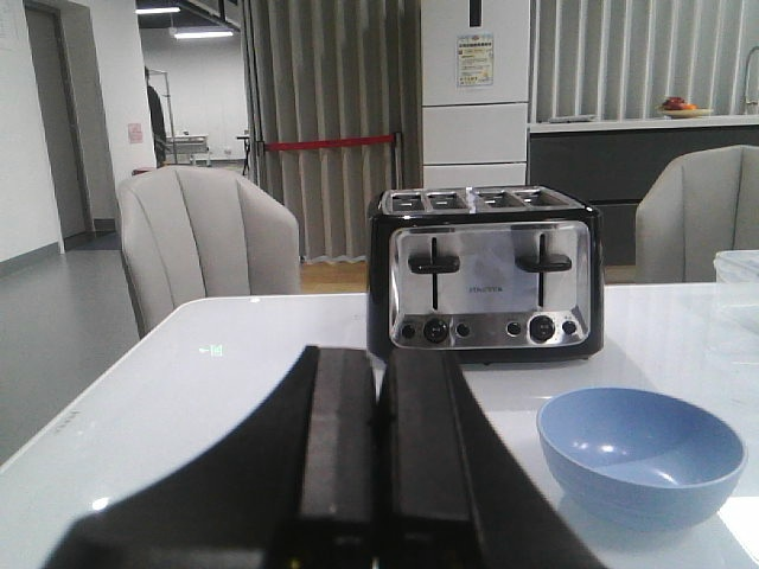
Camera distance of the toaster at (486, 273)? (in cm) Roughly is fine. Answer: roughly 63 cm
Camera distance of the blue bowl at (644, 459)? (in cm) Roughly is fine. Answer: roughly 45 cm
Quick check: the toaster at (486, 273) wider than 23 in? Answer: no
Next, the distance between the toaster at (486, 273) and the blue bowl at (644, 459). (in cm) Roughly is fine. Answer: roughly 24 cm
